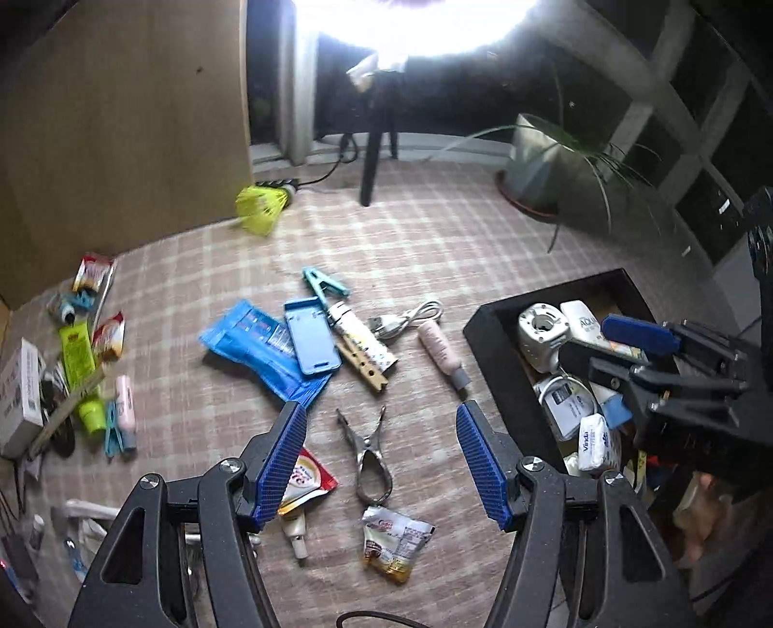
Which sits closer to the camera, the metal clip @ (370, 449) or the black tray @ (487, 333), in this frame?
the metal clip
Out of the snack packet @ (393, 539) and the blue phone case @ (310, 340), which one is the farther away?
the blue phone case
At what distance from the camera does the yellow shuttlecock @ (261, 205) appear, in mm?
304 millimetres
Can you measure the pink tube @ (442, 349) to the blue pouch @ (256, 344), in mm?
171 millimetres
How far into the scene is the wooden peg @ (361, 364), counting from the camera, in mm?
262 millimetres
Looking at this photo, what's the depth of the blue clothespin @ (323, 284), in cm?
29.6 centimetres
